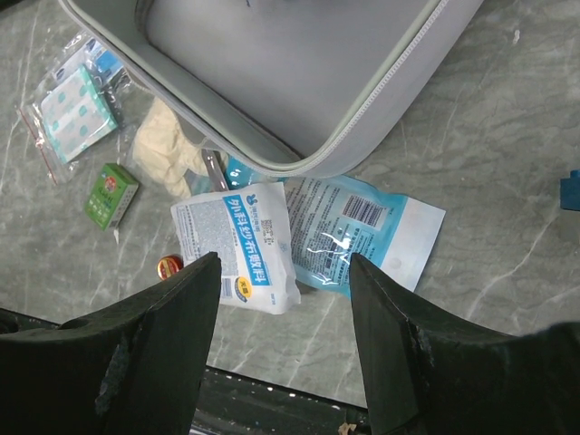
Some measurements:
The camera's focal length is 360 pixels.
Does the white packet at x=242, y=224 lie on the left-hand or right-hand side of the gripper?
Left.
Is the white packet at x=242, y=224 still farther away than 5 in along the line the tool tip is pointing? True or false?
False.
